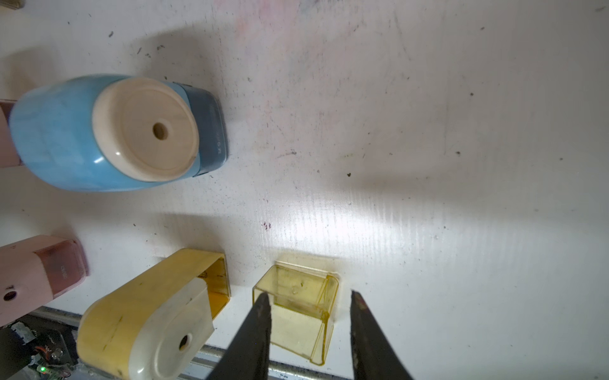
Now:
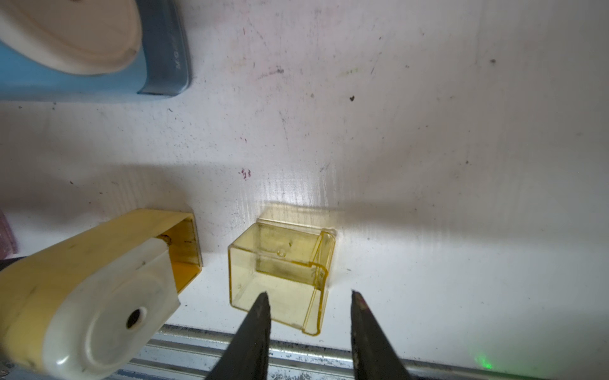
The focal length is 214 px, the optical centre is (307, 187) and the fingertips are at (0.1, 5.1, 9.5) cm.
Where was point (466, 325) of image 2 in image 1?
[457, 365]
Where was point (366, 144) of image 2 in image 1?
[361, 209]
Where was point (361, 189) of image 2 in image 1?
[359, 242]
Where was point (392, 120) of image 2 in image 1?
[381, 192]
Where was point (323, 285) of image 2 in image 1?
[327, 318]
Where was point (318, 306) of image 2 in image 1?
[323, 339]
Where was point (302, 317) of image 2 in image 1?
[310, 347]
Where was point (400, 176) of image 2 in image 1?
[390, 234]
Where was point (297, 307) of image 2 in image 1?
[306, 338]
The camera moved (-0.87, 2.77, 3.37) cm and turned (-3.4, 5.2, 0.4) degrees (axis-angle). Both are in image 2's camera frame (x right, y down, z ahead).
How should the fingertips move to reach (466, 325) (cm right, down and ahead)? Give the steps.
Match in image 1: (457, 365)
Lens distortion: small
Without the rotation = (457, 365) rotated by (3.4, -5.2, -0.4) degrees = (425, 335)
Shift in x = 425 - 466 = -41 px
Pixels from centre = 425 - 307 = 118 px
Depth = (focal length * move right - pixels from centre * move ahead) / shift = (214 * (-0.87) - 118 * 3.37) / (-41) = (-186.18 - 397.66) / (-41) = -583.84 / (-41) = 14.2 cm
Right of the camera: about 10.6 cm
Down from the camera: about 8.6 cm
From the fingertips = (right, down, depth) - fingertips = (10.6, 8.6, 14.2) - (0.1, 5.1, 9.5) = (10.5, 3.5, 4.7) cm
Would closing now pinch that exact spot? no
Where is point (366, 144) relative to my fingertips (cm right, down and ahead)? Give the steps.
Match in image 1: (361, 209)
Lens distortion: small, but non-square pixels can throw off triangulation
Depth by eye: about 12.1 cm
Right of the camera = (x - centre x) * depth / focal length = (366 - 307) * 12.1 / 214 = 3.3 cm
Down from the camera = (y - centre y) * depth / focal length = (144 - 187) * 12.1 / 214 = -2.4 cm
From the fingertips = (right, down, depth) - fingertips = (3.3, -2.4, 12.1) - (0.1, 5.1, 9.5) = (3.2, -7.5, 2.6) cm
Would closing now pinch that exact spot? no
